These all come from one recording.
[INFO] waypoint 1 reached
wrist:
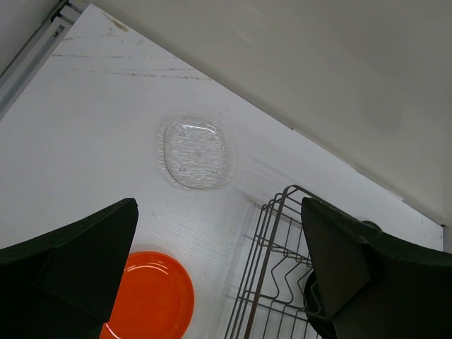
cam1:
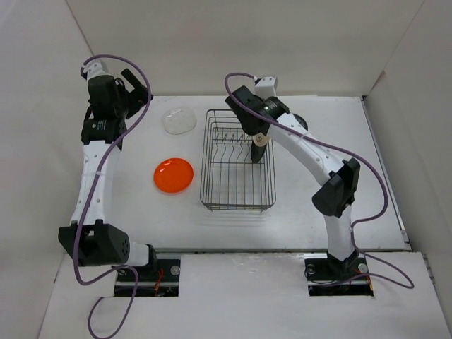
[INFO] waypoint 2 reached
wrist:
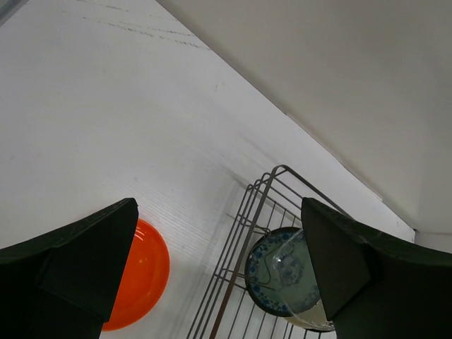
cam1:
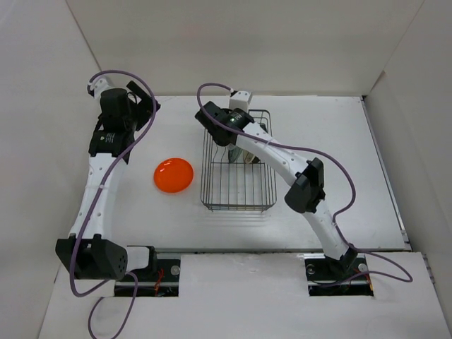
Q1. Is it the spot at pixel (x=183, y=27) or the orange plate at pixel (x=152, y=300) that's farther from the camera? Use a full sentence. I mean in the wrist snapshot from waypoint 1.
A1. Of the spot at pixel (x=183, y=27) and the orange plate at pixel (x=152, y=300), the more distant from the viewpoint is the spot at pixel (x=183, y=27).

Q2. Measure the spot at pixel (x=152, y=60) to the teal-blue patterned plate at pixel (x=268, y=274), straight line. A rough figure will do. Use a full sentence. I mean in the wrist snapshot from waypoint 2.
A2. The distance separating the spot at pixel (x=152, y=60) and the teal-blue patterned plate at pixel (x=268, y=274) is roughly 0.41 meters.

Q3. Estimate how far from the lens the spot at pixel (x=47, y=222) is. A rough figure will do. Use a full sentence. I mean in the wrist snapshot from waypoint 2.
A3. The range from the camera to the spot at pixel (x=47, y=222) is 0.35 meters.

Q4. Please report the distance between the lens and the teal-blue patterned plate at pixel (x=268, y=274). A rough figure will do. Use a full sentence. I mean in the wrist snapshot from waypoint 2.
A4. The range from the camera to the teal-blue patterned plate at pixel (x=268, y=274) is 0.47 meters.

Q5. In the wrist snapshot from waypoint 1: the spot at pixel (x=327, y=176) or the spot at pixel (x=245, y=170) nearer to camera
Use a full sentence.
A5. Comparing the spot at pixel (x=327, y=176) and the spot at pixel (x=245, y=170), the smaller distance from the camera belongs to the spot at pixel (x=245, y=170).

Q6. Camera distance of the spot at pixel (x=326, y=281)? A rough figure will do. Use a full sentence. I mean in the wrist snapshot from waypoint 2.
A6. The image puts the spot at pixel (x=326, y=281) at a depth of 0.11 meters.

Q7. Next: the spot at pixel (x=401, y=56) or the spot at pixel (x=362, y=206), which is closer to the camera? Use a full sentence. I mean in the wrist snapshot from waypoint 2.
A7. Between the spot at pixel (x=401, y=56) and the spot at pixel (x=362, y=206), the one closer to the camera is the spot at pixel (x=401, y=56).

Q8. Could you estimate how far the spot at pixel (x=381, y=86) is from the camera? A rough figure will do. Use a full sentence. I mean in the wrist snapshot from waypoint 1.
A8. The distance from the camera to the spot at pixel (x=381, y=86) is 0.47 meters.

